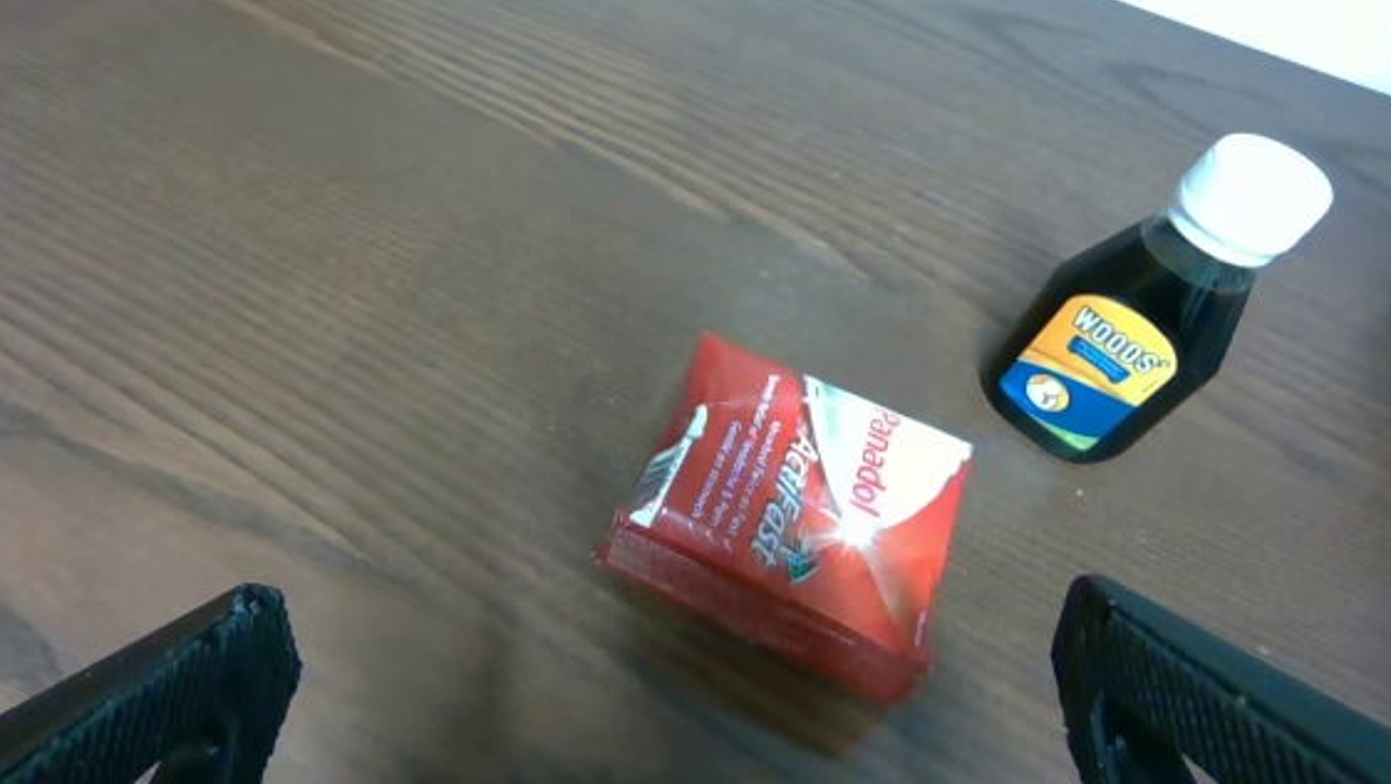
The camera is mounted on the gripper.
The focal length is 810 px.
From the image, the width of the dark bottle is estimated at 45mm.
For the red box, the width is 78mm.
The distance separating the dark bottle at pixel (1114, 346) and the red box at pixel (784, 524) is roughly 115mm.
When the red box and the dark bottle are compared by camera distance, the farther is the dark bottle.
